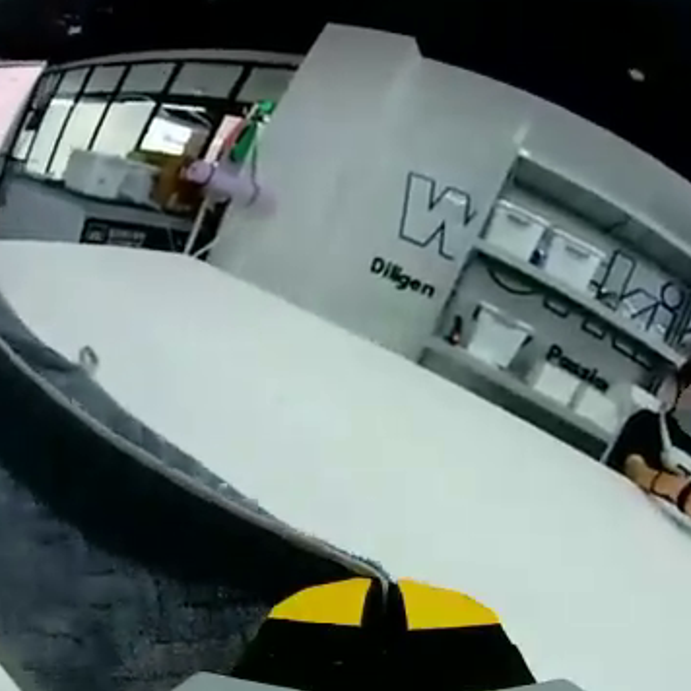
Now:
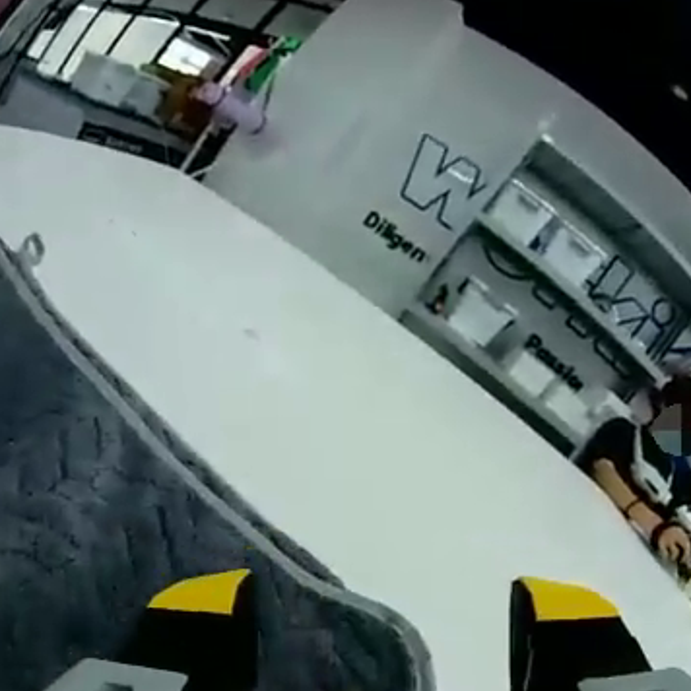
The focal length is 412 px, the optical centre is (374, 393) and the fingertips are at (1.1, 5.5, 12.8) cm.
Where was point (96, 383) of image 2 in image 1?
[165, 463]
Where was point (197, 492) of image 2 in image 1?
[276, 531]
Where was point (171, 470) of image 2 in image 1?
[248, 518]
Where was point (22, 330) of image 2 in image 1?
[96, 436]
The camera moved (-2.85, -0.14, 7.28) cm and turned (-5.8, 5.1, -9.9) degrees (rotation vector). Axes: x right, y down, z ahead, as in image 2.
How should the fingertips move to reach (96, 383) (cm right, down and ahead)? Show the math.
Match in image 1: (165, 463)
Lens distortion: too large to triangulate
Depth by eye ≈ 17.6 cm
Right of the camera ≈ -14.2 cm
Down from the camera ≈ -0.5 cm
From the fingertips = (right, down, depth) − fingertips = (-14.2, -0.5, 17.6) − (1.1, 5.5, 12.8) = (-15.3, -6.0, 4.8) cm
Would closing now pinch that exact spot? no
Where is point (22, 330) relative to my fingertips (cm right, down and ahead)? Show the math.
Match in image 1: (96, 436)
Lens distortion: too large to triangulate
Depth by eye ≈ 16.0 cm
Right of the camera ≈ -19.1 cm
Down from the camera ≈ -3.4 cm
From the fingertips = (right, down, depth) − fingertips = (-19.1, -3.4, 16.0) − (1.1, 5.5, 12.8) = (-20.2, -8.9, 3.2) cm
Would closing now pinch that exact spot? no
